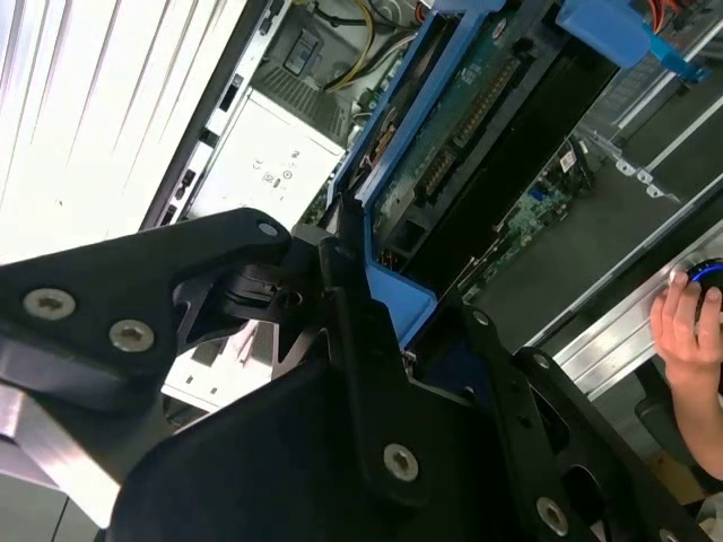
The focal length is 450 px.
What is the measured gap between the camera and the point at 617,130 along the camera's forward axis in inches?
12.90

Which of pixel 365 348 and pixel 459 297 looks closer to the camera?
pixel 365 348

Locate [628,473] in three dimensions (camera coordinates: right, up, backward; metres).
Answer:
(0.055, -0.042, -0.091)

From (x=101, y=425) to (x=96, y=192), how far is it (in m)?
0.542

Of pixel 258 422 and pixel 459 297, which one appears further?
pixel 459 297

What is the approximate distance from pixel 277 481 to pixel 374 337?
3.3cm

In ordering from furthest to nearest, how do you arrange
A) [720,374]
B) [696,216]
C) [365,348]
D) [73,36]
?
[720,374] → [73,36] → [696,216] → [365,348]

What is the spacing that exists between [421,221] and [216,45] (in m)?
0.233

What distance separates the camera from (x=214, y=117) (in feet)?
0.999

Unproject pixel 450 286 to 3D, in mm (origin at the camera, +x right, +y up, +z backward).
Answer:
(26, -5, -129)

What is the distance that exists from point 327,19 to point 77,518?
1339mm

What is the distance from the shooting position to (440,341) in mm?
126

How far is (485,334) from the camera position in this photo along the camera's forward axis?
0.117m

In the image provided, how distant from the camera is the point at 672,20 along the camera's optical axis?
31.4cm

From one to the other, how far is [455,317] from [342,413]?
2.45 inches

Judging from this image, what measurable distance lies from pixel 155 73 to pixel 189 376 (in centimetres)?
42.9

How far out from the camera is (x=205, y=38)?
1.428 feet

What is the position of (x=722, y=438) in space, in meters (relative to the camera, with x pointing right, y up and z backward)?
(0.550, -0.258, -0.672)

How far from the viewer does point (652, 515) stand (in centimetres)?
8.2

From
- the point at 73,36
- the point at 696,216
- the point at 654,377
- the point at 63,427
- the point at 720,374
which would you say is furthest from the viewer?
the point at 654,377

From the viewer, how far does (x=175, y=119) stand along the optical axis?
303 mm

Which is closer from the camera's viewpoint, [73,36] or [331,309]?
[331,309]

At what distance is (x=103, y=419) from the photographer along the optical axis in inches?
2.53
